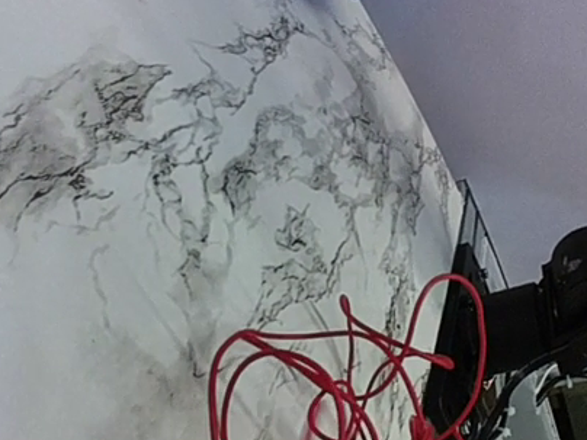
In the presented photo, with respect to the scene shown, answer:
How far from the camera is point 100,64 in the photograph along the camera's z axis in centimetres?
14.9

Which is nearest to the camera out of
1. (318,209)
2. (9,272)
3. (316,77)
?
(9,272)

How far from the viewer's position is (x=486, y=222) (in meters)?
0.539

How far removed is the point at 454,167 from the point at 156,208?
1.428 feet

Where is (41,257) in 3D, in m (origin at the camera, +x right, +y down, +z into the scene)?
(-0.064, 0.009, 0.113)

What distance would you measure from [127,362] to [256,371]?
0.173 ft

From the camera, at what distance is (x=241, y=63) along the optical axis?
0.219m

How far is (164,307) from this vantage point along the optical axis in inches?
5.54

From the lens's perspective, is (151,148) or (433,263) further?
(433,263)

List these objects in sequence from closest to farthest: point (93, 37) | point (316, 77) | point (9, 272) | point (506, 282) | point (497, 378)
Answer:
1. point (9, 272)
2. point (93, 37)
3. point (316, 77)
4. point (497, 378)
5. point (506, 282)

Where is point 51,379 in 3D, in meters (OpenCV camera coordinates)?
(-0.059, 0.037, 0.104)

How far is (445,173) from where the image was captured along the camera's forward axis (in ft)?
1.453

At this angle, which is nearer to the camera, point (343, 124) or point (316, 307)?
point (316, 307)

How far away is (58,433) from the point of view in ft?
0.329

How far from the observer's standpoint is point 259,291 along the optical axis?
17.9 cm

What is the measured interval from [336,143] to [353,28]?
0.148m

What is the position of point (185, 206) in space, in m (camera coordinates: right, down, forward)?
(-0.036, -0.005, 0.162)

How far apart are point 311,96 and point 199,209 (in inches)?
4.95

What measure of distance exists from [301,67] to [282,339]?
0.519 ft

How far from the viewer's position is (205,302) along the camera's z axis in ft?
0.508

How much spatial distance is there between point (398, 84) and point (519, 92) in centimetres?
14.6

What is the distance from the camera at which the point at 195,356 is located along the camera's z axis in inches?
5.64

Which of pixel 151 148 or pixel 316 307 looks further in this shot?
pixel 316 307
